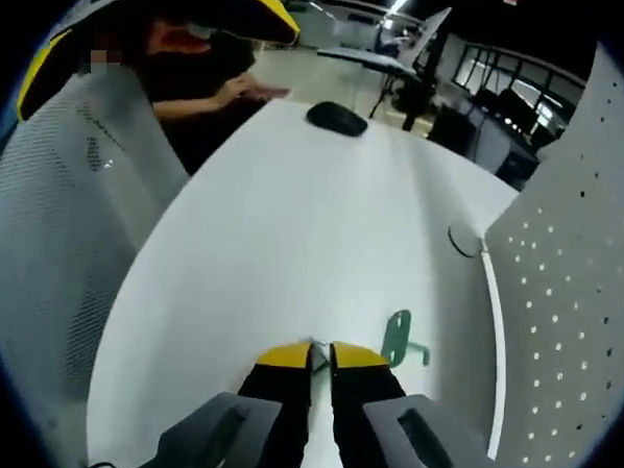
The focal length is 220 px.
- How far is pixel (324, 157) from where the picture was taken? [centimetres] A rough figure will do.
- 27 cm
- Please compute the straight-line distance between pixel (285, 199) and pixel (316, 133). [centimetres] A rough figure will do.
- 15 cm
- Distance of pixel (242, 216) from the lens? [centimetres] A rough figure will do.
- 19 cm
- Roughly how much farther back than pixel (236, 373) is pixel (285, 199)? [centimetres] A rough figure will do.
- 10 cm
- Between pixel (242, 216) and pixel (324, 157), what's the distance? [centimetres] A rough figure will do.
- 13 cm
